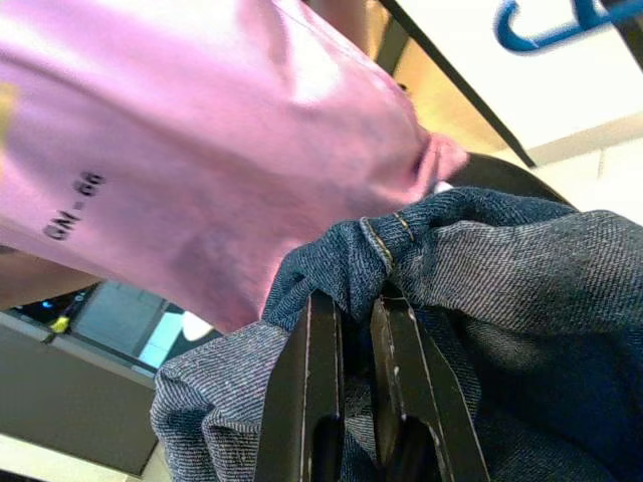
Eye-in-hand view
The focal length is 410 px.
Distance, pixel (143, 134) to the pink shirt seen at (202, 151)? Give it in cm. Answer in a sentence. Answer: A straight line from pixel (143, 134) to the pink shirt seen at (202, 151) would be 4 centimetres long.
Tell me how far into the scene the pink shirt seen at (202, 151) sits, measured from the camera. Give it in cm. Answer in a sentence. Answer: The pink shirt seen at (202, 151) lies at roughly 28 centimetres from the camera.
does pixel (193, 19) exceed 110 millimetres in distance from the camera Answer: Yep
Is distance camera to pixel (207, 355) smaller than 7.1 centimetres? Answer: Nope
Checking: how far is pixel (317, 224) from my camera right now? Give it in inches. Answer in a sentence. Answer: The depth of pixel (317, 224) is 13 inches.
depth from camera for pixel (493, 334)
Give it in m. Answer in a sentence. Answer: The camera sees pixel (493, 334) at a depth of 0.10 metres.
